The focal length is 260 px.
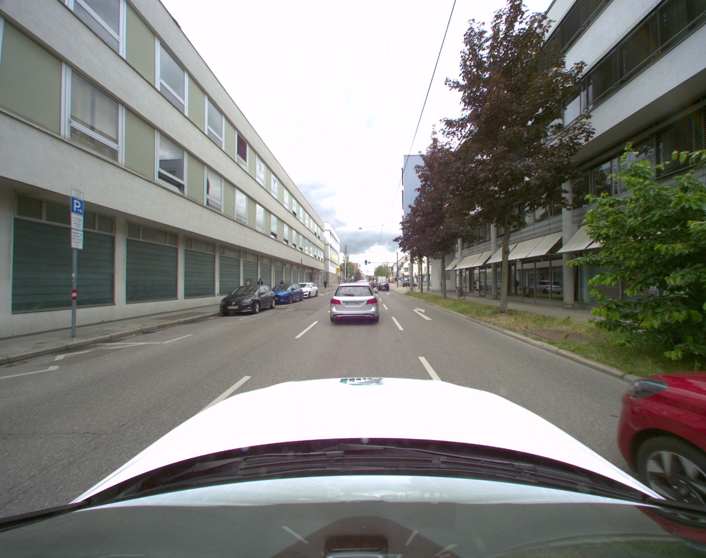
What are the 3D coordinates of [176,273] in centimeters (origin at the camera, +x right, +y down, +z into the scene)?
(-936, -18, 1365)

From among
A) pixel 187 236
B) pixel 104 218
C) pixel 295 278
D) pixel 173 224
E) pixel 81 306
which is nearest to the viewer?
pixel 81 306

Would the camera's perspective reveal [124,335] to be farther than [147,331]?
No

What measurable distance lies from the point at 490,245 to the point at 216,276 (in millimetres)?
21156

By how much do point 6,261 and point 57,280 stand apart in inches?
54.0

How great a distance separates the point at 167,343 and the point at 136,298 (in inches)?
246

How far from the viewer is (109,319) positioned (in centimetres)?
1006

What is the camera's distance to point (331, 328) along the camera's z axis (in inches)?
342

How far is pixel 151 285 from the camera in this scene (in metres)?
12.2

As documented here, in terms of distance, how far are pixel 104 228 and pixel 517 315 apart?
54.3ft

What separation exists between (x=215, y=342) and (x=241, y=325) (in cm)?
276

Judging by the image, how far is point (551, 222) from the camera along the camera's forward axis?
1486cm

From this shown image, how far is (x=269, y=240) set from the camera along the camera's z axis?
24.1 m

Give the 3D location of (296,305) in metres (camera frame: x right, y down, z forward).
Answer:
(-4.06, 1.82, 17.37)

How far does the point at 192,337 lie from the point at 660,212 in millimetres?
10300

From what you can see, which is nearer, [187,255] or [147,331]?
[147,331]

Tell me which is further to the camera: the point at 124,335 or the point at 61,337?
the point at 124,335

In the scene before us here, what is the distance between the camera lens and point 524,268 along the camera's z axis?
17.6 metres

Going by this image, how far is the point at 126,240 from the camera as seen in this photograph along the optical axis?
1085cm

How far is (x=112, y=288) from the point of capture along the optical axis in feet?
33.3

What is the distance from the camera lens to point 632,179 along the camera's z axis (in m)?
4.10

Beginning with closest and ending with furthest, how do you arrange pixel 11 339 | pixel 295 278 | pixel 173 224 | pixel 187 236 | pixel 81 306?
pixel 11 339, pixel 81 306, pixel 173 224, pixel 187 236, pixel 295 278

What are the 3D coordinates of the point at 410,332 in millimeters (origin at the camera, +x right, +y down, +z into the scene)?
(1540, 1597, 7738)
